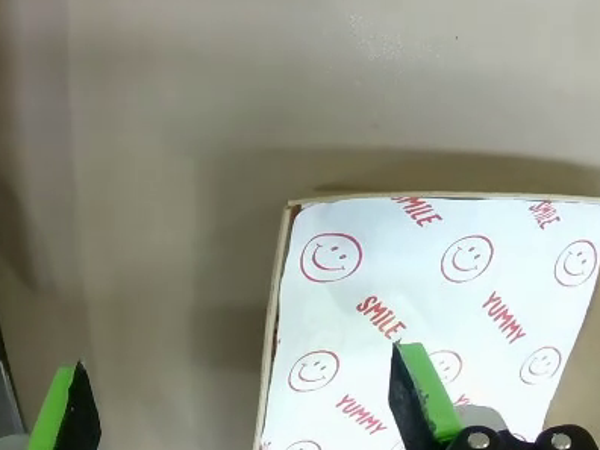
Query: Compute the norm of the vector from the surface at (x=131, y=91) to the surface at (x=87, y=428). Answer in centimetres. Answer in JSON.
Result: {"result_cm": 8.8}
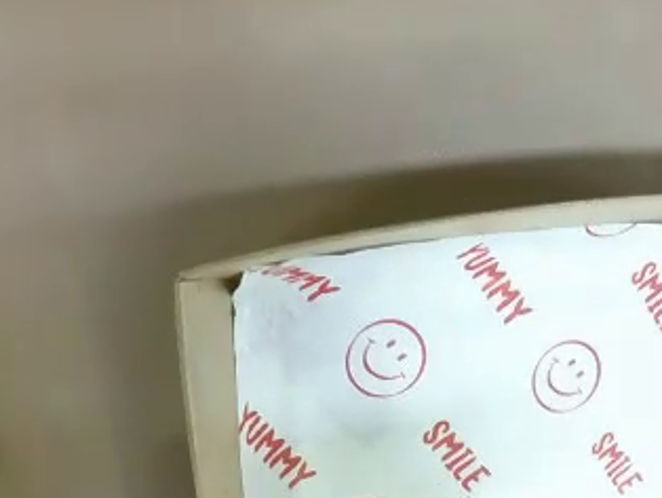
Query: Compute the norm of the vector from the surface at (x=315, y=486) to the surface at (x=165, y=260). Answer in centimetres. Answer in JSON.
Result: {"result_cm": 6.2}
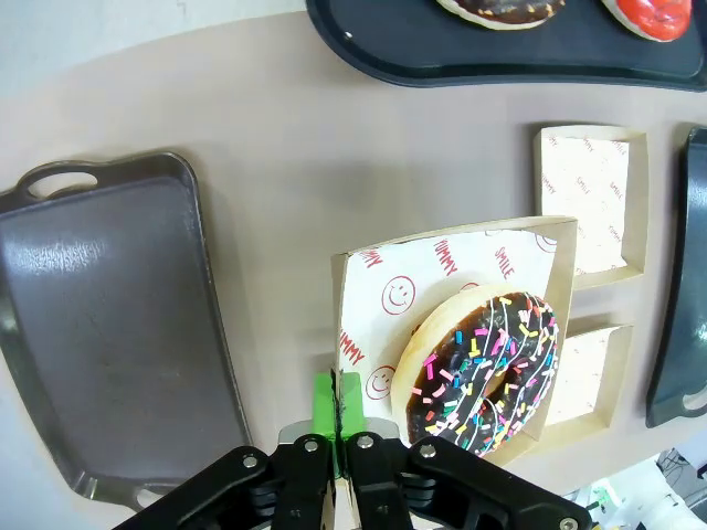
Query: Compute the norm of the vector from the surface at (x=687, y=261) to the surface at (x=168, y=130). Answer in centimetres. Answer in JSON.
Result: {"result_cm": 56.7}
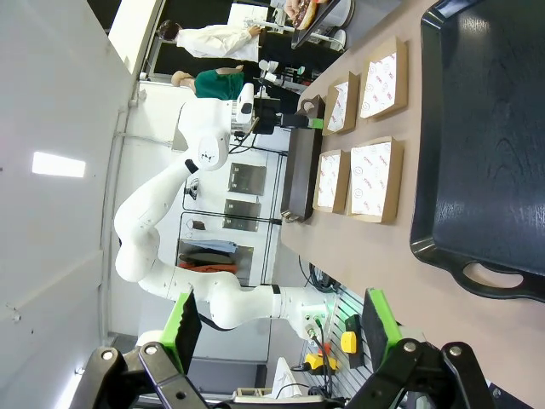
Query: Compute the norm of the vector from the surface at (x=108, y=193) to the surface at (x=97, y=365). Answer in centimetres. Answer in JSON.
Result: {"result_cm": 419.7}
